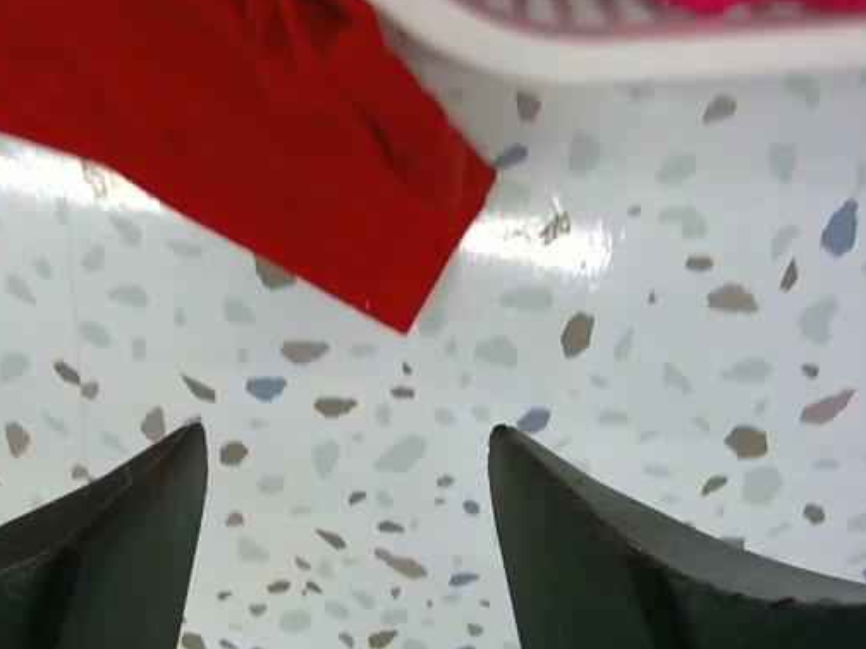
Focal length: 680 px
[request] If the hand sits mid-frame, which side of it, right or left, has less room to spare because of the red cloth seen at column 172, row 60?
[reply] Left
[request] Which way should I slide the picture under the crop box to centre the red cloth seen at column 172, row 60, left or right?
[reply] Right
